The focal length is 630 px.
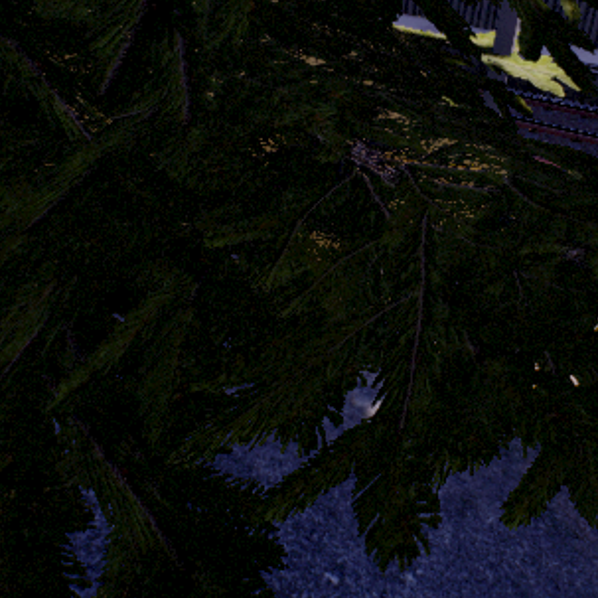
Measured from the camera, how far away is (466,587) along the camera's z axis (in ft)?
12.3

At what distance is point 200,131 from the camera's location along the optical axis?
6.38ft

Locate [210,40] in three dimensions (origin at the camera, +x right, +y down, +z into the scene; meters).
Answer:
(-0.34, -1.01, 2.36)

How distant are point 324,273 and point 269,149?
1030 mm

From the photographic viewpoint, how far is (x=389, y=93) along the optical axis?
2309 millimetres

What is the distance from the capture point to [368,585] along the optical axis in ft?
12.3

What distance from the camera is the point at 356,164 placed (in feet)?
5.75

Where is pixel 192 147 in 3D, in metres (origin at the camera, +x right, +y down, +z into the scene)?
(-0.31, -0.46, 1.87)

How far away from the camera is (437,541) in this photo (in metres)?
3.97

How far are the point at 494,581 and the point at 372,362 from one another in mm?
3103

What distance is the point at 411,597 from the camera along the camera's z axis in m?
3.70

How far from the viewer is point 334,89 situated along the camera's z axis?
2.13m

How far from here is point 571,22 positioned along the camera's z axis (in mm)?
2993

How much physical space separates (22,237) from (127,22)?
104cm

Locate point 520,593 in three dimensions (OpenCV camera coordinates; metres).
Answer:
(1.24, 1.55, 3.72)

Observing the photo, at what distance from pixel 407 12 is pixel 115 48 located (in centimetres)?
1018
